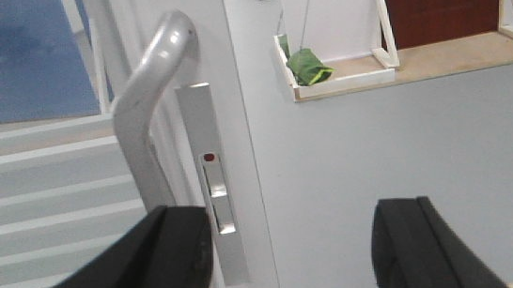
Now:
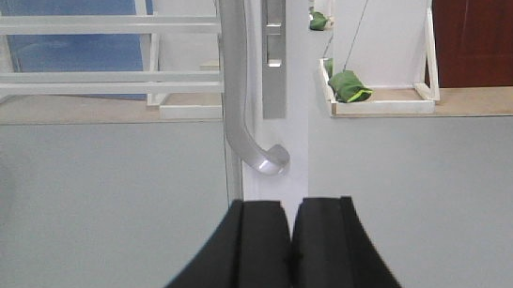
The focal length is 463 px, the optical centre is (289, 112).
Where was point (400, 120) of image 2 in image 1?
[364, 93]
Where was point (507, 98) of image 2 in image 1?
[465, 51]
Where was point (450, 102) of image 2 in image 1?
[410, 65]
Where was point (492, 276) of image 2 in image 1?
hidden
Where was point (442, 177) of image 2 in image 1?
[414, 154]
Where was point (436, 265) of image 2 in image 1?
hidden
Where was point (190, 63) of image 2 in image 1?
hidden
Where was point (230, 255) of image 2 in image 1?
on the gripper
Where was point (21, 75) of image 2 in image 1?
out of view
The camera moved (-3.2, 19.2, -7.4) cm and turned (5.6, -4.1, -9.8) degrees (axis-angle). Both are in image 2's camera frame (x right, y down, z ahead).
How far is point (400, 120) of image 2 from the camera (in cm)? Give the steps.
Match in image 1: (364, 93)
Lens distortion: small
With the camera's turn undone = (364, 93) rotated by (-5.6, 4.1, 9.8) degrees = (397, 154)
Disparity in y = 154 - 120 = 34 px
Pixels from centre = 154 - 112 = 42 px
Depth = (focal length × move down - pixels from centre × move ahead) / disparity = (463 × 19.2 - 42 × (-7.4)) / 34 = (8889.6 - (-310.8)) / 34 = 9200.4 / 34 = 270.6 cm
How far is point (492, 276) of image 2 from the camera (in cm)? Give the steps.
Match in image 1: hidden, so can't triangulate
Estimated depth ≈ 142.3 cm
